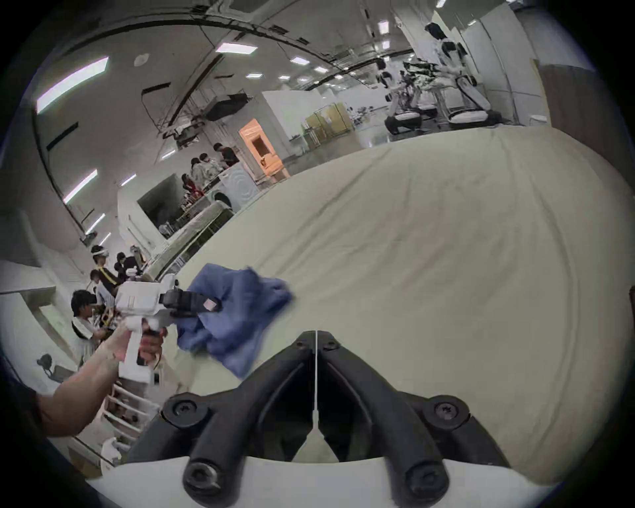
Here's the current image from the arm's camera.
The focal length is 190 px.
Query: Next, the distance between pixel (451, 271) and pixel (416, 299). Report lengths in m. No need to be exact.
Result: 0.06 m
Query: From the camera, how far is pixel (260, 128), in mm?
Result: 6023 mm
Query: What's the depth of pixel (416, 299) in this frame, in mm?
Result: 194 mm
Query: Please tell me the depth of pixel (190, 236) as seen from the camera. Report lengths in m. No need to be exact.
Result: 1.60 m
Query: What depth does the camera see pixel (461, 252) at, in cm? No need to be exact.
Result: 20 cm
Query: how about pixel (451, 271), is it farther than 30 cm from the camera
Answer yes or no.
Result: no
